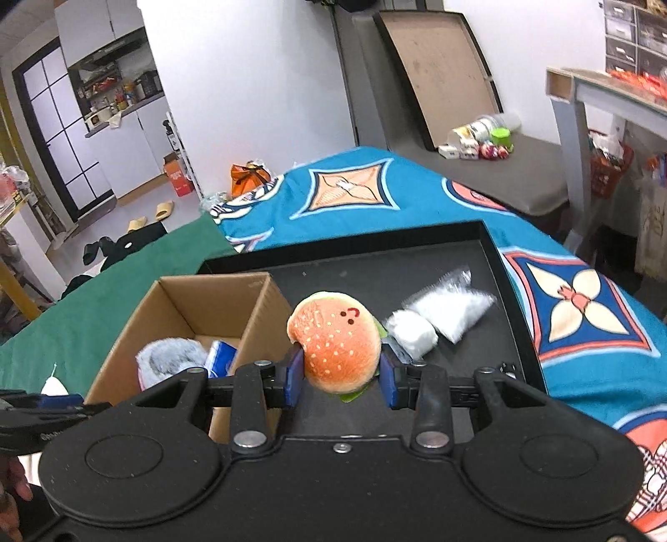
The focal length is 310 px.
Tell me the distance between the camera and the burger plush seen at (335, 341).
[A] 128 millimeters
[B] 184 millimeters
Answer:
[A] 128 millimeters
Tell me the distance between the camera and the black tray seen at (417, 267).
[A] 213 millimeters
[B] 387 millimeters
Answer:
[B] 387 millimeters
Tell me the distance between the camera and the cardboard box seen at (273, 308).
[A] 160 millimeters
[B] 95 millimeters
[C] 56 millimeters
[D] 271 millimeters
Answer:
[D] 271 millimeters
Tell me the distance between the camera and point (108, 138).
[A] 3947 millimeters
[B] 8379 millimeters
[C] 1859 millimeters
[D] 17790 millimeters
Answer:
[C] 1859 millimeters
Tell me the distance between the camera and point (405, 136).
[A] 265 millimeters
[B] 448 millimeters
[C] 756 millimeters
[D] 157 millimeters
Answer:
[C] 756 millimeters
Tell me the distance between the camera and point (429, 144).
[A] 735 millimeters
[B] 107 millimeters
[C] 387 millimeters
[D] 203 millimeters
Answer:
[A] 735 millimeters
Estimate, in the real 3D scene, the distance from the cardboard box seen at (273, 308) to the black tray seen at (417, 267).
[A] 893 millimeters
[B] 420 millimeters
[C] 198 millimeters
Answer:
[C] 198 millimeters
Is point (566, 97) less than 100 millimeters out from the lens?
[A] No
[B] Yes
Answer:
[A] No
